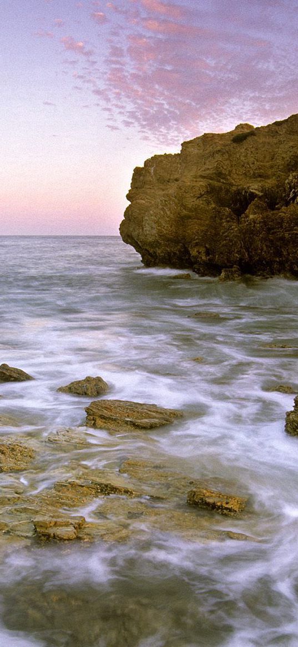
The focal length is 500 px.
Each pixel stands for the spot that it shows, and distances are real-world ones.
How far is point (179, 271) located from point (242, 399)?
18.7 metres

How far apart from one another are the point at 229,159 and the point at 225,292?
8.09m

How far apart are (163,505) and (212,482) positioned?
0.64m

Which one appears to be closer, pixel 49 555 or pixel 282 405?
pixel 49 555

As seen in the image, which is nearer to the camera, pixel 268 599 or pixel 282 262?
pixel 268 599

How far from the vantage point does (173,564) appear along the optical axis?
135 inches

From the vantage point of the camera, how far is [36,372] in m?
8.73

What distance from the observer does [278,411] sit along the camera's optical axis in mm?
6609

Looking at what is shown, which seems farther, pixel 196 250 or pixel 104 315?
pixel 196 250

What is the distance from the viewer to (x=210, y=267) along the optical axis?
2303 centimetres

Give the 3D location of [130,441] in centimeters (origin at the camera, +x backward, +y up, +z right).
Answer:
(-550, -129, -21)

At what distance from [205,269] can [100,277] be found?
7.63 metres

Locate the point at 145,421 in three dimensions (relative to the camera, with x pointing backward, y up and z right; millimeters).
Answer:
(-5953, -1167, -40)

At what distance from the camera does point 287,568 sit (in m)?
3.46

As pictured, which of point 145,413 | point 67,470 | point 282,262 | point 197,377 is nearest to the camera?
point 67,470

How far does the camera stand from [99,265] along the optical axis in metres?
39.2

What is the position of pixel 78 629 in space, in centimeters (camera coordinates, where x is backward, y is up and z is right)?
(-282, -172, -40)

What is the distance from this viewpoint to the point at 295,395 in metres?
7.20

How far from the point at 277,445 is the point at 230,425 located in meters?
0.82

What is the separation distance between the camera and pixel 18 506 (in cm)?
393

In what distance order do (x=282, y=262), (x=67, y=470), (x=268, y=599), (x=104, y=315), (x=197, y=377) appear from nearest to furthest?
(x=268, y=599), (x=67, y=470), (x=197, y=377), (x=104, y=315), (x=282, y=262)

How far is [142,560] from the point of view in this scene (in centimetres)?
346

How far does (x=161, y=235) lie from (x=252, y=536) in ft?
69.3
